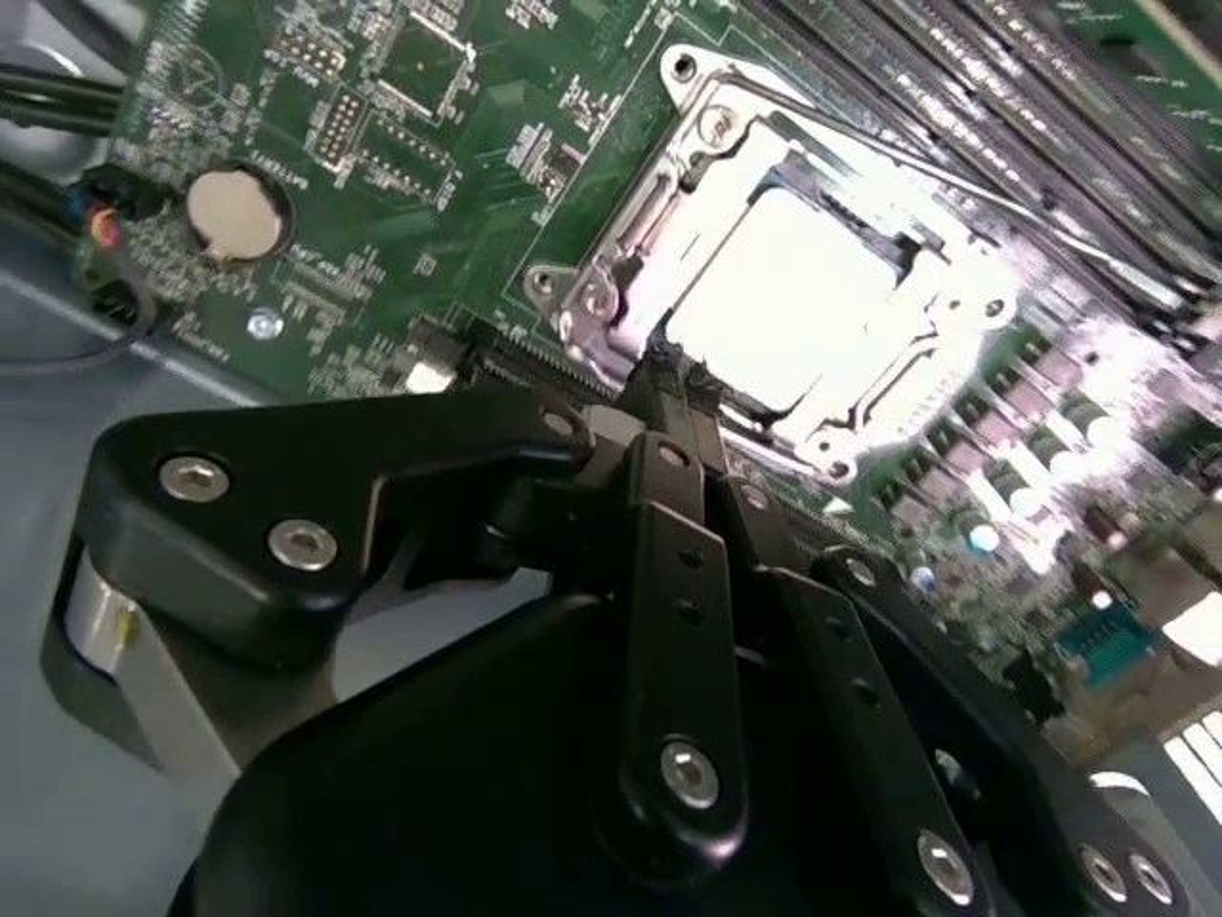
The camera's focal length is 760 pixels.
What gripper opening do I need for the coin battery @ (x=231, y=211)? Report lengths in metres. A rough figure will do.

0.02 metres.

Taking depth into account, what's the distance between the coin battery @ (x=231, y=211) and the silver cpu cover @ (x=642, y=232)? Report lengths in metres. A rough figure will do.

0.09 metres.

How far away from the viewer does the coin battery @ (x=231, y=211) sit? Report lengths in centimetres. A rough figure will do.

17 centimetres.

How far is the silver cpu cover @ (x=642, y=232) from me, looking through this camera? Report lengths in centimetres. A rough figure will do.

17 centimetres.

